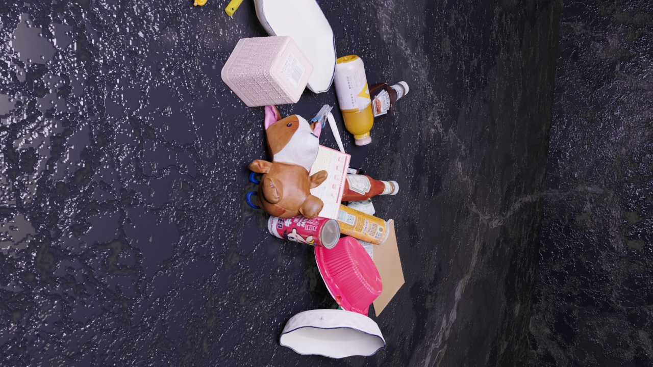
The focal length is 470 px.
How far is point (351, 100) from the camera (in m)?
0.963
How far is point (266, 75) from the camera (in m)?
0.719
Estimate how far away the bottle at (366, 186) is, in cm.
104.9
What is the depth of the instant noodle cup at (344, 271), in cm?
96.2
